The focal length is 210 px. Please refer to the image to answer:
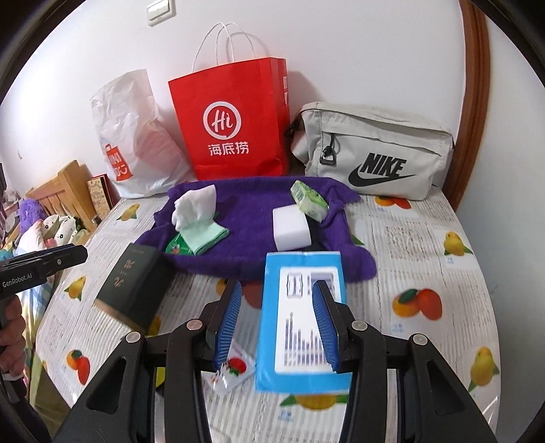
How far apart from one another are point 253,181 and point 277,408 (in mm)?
391

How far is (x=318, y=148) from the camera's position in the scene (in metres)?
0.396

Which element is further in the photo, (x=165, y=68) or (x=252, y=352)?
(x=165, y=68)

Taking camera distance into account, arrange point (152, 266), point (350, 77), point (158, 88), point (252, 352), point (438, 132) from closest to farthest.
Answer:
point (252, 352), point (152, 266), point (438, 132), point (350, 77), point (158, 88)

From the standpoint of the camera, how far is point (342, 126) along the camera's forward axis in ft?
1.126

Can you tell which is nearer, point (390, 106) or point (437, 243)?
point (437, 243)

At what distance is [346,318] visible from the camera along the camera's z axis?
0.261 ft

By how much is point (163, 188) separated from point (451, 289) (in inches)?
24.67

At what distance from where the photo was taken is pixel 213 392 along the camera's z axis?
0.595 ft

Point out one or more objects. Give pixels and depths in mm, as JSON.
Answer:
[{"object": "green tissue pack", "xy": [308, 198], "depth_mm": 318}, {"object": "grey Nike pouch", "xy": [375, 153], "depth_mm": 346}, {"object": "white sponge", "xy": [290, 227], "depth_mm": 297}, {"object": "purple towel", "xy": [252, 239], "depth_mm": 342}, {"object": "pale green cloth", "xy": [204, 237], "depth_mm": 341}, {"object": "blue box", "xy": [303, 317], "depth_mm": 189}]

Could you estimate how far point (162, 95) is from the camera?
0.433 meters

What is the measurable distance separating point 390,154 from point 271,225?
0.266 metres

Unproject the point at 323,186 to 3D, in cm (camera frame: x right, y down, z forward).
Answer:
(9.0, -8.6, 39.2)

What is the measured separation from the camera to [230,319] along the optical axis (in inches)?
3.52

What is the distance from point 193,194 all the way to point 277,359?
0.298 metres

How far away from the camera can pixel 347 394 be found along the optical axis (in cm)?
17.0

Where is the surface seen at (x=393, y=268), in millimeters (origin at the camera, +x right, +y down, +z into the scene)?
(178, 55, 283)

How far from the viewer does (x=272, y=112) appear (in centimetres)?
34.8
